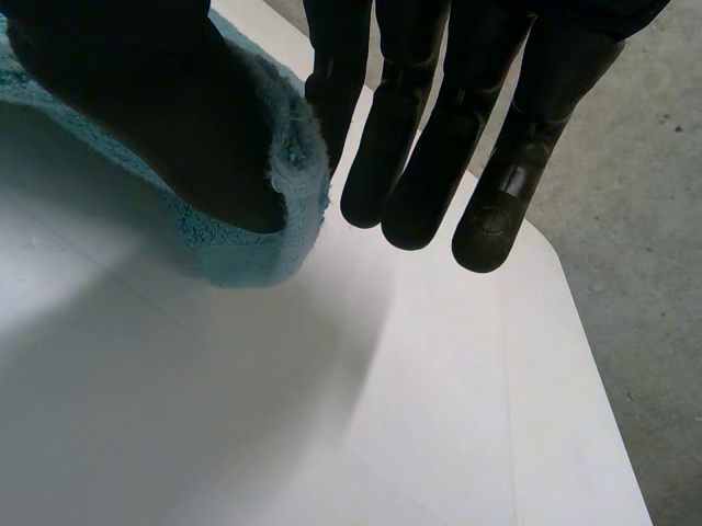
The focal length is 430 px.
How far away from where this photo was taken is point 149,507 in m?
0.119

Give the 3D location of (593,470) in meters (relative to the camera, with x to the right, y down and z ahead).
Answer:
(0.159, 0.136, 0.275)

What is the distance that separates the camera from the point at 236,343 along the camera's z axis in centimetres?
17.3

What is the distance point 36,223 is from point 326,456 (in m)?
0.136

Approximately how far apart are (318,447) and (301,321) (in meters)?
0.060

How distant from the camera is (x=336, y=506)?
5.92 inches

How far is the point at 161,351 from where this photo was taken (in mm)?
151

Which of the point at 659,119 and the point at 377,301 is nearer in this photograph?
the point at 377,301

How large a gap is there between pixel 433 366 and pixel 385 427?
6.4cm

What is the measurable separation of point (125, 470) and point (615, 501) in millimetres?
287

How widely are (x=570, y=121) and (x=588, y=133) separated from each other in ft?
0.095

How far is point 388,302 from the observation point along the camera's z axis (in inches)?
10.20

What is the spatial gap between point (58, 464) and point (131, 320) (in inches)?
1.99

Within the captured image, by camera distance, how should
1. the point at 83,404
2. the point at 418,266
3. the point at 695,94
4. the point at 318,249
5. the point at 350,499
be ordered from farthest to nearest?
1. the point at 695,94
2. the point at 418,266
3. the point at 318,249
4. the point at 350,499
5. the point at 83,404

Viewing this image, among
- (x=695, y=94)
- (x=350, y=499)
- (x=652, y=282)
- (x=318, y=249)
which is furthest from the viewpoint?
(x=652, y=282)

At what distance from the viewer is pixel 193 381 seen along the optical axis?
151 mm

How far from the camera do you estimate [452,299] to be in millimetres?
314

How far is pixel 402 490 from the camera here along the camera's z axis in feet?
0.564

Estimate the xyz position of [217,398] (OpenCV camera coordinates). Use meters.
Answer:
(-0.046, 0.049, 0.152)

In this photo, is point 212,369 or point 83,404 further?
point 212,369

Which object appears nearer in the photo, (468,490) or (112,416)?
(112,416)

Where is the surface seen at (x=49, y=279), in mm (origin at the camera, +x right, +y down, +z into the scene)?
(-99, 7, 143)

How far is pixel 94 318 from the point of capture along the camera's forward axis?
14.4 cm
